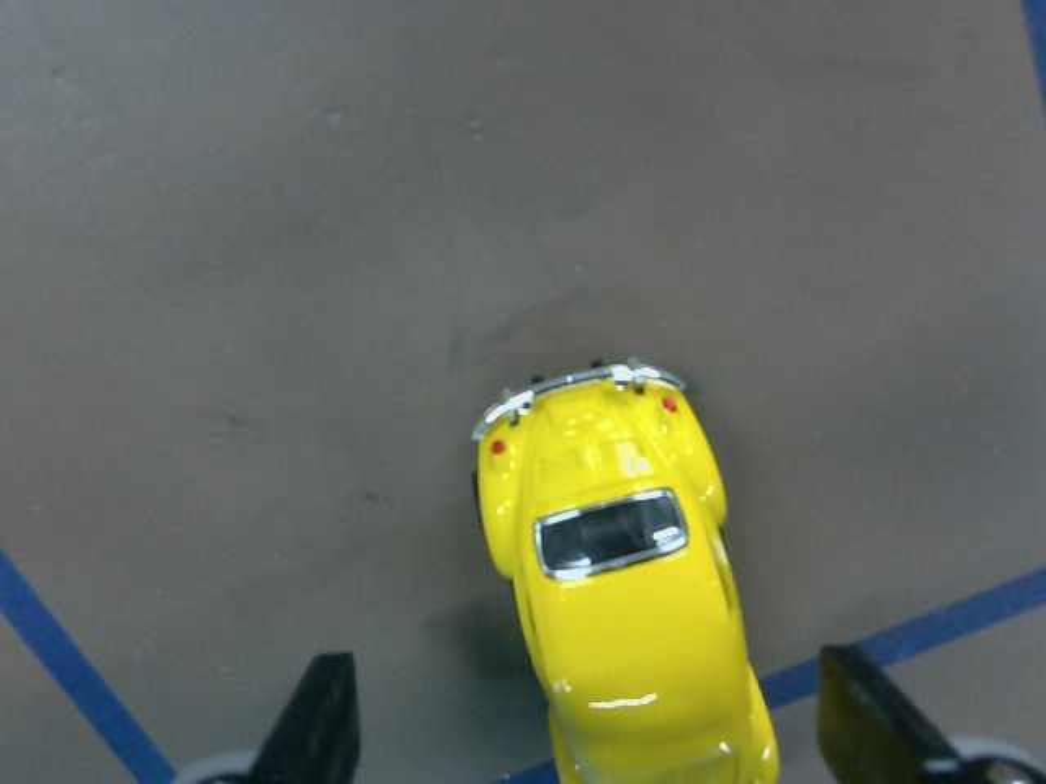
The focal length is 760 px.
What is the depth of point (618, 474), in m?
0.130
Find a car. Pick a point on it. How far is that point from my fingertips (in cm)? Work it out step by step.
Where the fingertips would meet: at (582, 665), depth: about 16.0 cm
Car: at (600, 497), depth: about 12.9 cm
Ahead = object depth - fingertip depth = 12.9 - 16.0 = -3.1 cm
Right of the fingertips: about 0.1 cm
Down from the fingertips: about -4.0 cm
Straight-line distance = sqrt(ahead^2 + right^2 + down^2) = sqrt((-3.1)^2 + 0.1^2 + (-4.0)^2) = 5.1 cm
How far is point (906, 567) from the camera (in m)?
0.172
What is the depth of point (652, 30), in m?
0.135
